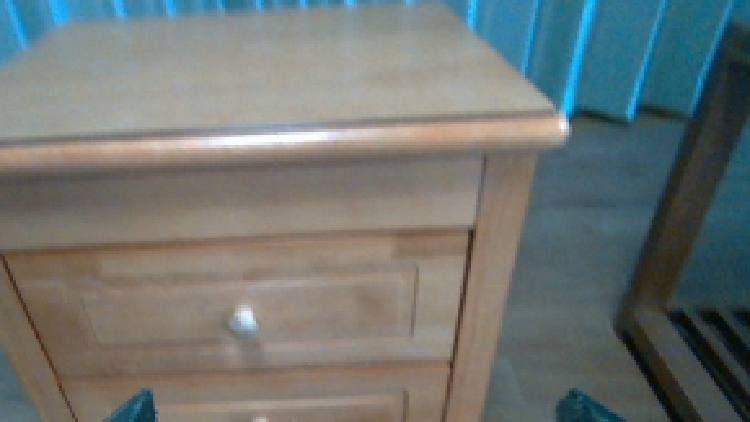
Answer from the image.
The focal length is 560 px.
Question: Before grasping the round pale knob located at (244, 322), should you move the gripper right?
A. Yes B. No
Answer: B.

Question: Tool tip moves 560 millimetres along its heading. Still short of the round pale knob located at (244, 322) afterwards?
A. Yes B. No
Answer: B.

